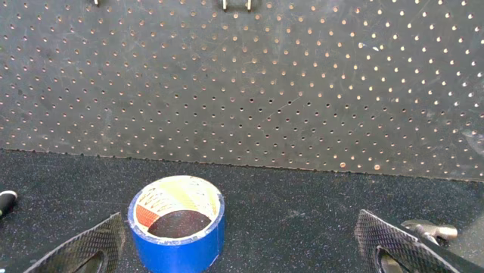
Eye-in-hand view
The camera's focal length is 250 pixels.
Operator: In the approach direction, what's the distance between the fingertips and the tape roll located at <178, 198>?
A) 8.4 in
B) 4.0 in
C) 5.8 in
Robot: C)
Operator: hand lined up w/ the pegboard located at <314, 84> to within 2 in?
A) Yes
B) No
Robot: B)
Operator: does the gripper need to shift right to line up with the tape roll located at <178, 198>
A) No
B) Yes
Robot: A)
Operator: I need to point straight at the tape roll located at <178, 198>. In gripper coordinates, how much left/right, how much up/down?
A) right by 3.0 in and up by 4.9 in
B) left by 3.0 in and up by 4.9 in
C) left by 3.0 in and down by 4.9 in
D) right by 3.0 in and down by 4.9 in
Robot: C)
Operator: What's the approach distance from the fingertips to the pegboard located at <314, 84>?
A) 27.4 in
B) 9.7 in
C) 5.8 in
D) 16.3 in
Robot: B)
